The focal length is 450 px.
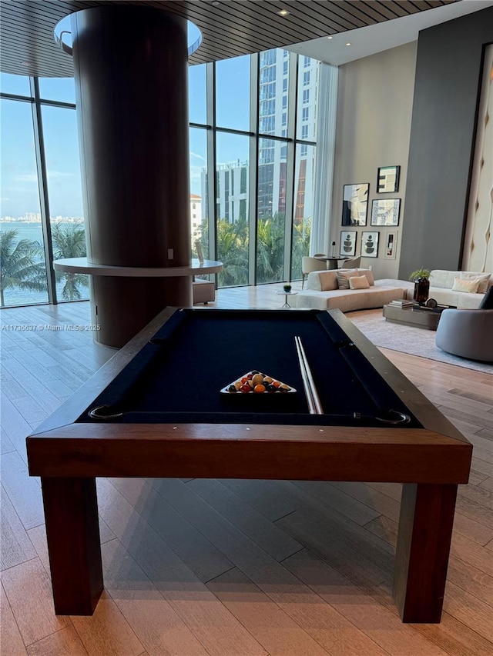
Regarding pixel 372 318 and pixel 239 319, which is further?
pixel 372 318

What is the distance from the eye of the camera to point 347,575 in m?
1.84

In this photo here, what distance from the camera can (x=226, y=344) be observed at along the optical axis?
2531mm

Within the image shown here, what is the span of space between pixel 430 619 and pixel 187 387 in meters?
1.24

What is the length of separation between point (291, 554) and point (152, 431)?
990mm

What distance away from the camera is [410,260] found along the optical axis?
984 centimetres

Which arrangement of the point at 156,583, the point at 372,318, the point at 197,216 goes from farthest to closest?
the point at 197,216 > the point at 372,318 > the point at 156,583

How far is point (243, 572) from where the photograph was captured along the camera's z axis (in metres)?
1.85

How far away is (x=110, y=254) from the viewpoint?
4.97 meters

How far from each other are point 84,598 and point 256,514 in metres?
0.89

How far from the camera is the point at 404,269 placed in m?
10.0

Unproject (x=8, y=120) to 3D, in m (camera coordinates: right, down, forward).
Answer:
(-3.86, -3.37, 7.25)

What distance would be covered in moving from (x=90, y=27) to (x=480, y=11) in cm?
728

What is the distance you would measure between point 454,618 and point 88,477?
4.64ft

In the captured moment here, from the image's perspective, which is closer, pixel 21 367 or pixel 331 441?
pixel 331 441

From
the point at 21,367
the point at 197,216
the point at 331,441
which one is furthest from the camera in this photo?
the point at 197,216

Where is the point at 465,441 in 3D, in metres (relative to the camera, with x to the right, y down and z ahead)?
(0.67, 0.35, 1.37)

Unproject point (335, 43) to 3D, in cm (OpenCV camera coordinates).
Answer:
(194, -621, 975)

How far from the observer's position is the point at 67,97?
7672 mm

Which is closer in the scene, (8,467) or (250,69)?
(8,467)

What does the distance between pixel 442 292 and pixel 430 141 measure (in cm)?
357

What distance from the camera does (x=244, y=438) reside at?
1370 millimetres

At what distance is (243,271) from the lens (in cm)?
1071
